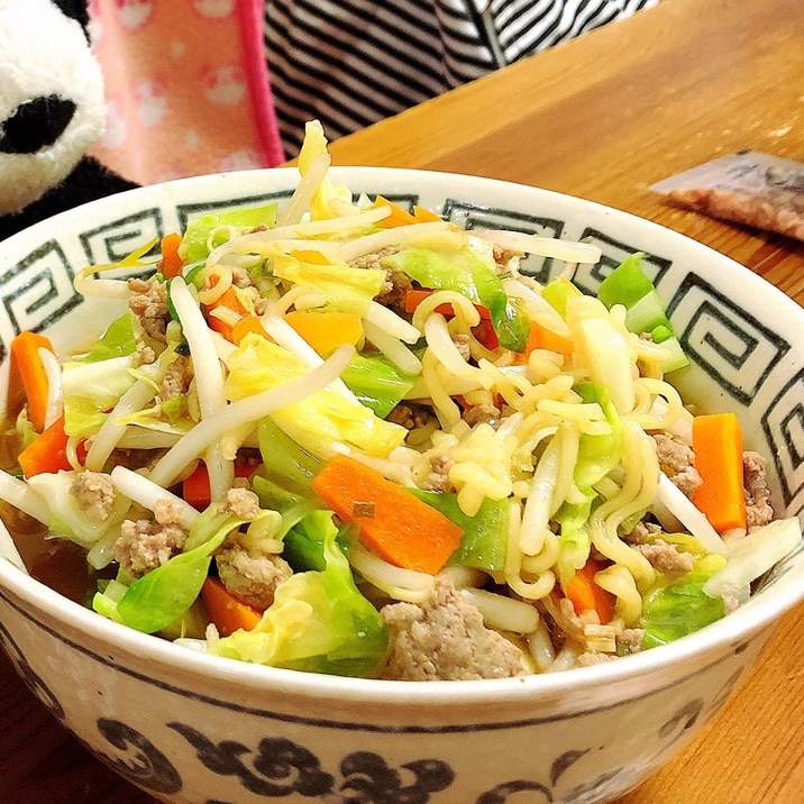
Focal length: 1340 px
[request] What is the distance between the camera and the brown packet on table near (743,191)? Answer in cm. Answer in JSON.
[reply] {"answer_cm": 52.7}
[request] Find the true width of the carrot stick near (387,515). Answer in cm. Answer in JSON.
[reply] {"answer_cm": 1.6}
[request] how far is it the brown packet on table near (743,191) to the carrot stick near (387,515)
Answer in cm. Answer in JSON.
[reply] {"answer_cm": 27.8}
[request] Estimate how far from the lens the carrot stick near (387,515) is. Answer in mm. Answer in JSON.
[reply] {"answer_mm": 311}
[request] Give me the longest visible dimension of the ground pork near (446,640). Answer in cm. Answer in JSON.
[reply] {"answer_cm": 3.1}
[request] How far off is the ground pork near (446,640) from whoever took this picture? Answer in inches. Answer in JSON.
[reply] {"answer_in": 11.3}
